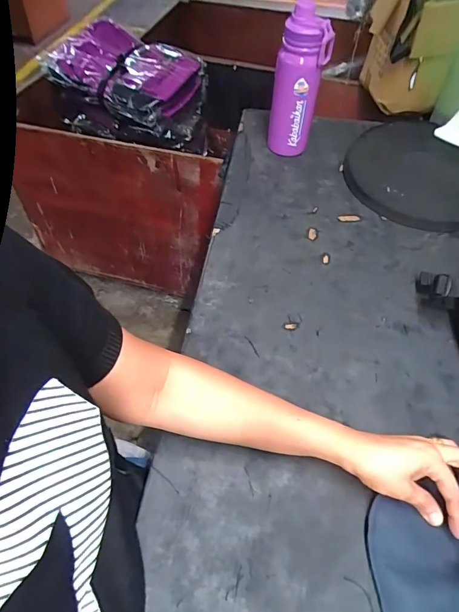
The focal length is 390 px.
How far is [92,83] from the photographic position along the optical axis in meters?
1.25

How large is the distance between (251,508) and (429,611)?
17.5 centimetres

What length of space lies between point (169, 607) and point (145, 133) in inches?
49.67

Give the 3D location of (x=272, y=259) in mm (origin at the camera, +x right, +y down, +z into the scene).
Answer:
(66, -72, 600)

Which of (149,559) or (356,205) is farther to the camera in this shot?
(356,205)

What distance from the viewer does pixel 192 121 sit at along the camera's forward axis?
53.89 inches

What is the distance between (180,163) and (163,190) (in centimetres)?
11.3

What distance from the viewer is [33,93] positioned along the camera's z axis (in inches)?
53.41

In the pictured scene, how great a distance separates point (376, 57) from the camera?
121.1cm

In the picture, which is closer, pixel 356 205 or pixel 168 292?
pixel 356 205

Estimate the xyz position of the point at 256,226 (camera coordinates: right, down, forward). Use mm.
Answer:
(44, -130, 642)

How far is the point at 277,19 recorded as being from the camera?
1.71 metres

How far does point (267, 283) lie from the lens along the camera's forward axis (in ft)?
1.87

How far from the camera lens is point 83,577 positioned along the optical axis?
24.9 cm

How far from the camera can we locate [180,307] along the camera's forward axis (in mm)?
1580

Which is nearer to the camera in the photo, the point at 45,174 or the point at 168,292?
the point at 45,174

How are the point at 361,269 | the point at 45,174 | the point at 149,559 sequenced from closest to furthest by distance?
the point at 149,559 < the point at 361,269 < the point at 45,174

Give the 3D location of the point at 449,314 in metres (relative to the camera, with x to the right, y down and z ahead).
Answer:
(0.306, 0.012, 0.544)

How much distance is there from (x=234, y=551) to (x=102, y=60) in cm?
142.6

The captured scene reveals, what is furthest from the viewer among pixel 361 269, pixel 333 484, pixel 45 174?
pixel 45 174

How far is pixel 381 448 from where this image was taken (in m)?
0.38

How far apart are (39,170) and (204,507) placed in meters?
1.14

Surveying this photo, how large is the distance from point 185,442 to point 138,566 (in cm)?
12.4
